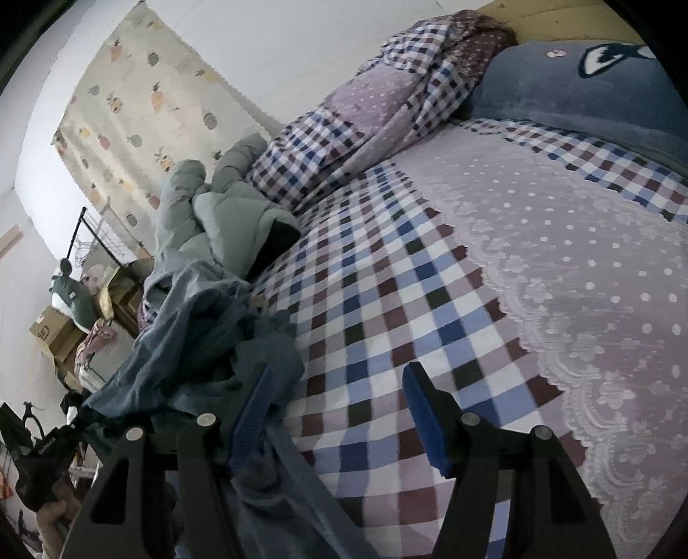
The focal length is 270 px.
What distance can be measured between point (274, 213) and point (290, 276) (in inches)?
7.14

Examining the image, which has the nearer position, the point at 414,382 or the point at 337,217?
the point at 414,382

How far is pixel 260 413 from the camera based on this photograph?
9.2 centimetres

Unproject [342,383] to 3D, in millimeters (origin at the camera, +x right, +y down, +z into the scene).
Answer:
(4, 84, 254)

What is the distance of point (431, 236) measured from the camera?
1.059ft

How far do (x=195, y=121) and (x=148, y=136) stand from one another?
0.321 m

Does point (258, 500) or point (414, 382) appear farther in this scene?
point (258, 500)

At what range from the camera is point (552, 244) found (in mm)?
203

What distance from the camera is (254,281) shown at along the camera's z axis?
57.1cm

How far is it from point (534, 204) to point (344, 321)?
28.8cm

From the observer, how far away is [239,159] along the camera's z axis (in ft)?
2.372

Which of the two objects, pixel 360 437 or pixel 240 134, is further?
pixel 240 134

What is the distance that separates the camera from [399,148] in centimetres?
64.1

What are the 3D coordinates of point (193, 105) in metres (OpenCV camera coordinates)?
(-0.697, -0.927, 0.872)

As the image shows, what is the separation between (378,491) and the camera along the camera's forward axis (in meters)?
0.142

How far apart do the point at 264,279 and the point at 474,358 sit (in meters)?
0.451

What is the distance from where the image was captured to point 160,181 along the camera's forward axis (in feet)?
3.609
